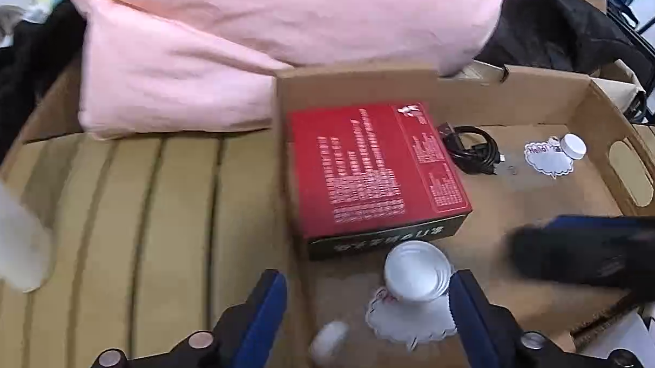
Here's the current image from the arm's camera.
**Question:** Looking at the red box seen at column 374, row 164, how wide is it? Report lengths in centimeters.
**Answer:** 10.2

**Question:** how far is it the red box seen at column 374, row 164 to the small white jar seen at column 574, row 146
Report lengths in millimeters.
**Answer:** 222

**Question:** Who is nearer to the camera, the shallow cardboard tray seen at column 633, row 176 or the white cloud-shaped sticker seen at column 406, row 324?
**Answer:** white cloud-shaped sticker

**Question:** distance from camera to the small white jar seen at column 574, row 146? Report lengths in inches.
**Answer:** 11.3

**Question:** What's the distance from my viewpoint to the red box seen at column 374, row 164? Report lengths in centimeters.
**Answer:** 20.9

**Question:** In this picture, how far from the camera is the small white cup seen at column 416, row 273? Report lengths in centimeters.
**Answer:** 19.1

